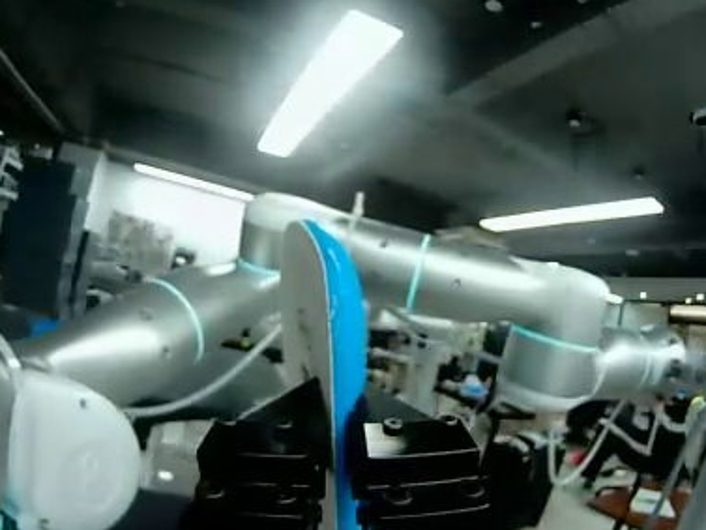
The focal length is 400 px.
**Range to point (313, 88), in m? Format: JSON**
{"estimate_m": 2.15}

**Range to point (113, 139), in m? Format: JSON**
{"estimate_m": 4.19}

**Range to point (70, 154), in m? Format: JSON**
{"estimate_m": 4.15}

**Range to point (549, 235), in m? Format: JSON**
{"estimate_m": 4.83}

